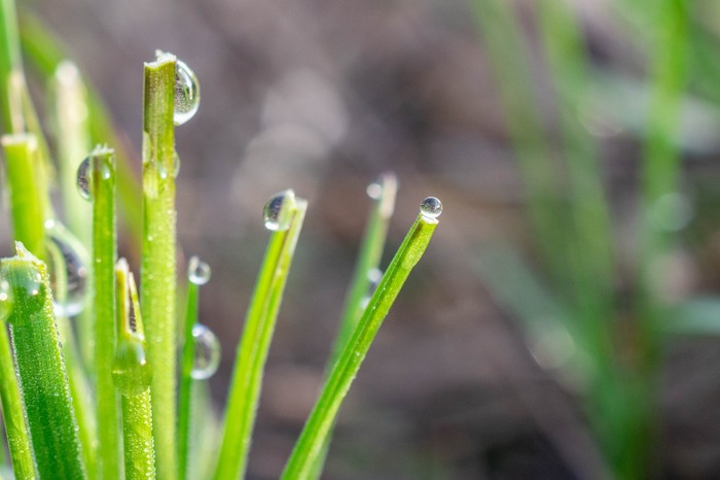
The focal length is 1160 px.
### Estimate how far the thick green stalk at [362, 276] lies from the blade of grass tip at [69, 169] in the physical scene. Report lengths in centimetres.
2.0

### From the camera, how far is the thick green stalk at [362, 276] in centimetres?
6.4

